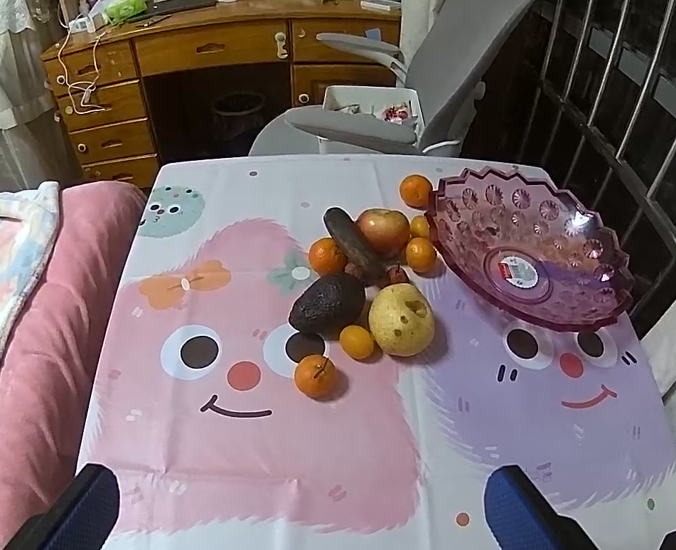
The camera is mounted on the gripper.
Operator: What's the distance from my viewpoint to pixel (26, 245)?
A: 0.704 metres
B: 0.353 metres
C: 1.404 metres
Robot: A
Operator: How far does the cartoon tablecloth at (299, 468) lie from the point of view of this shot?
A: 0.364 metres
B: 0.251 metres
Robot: A
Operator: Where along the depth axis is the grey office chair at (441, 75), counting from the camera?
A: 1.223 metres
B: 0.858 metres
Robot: B
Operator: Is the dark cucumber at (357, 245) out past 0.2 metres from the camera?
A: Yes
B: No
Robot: A
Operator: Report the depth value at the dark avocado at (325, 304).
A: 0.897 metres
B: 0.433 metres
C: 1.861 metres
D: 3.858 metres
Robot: B
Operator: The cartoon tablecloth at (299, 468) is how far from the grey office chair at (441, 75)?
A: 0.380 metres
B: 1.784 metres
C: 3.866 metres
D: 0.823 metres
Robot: D
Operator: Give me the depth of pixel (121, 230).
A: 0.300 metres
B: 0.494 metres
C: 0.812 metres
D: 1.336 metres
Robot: C
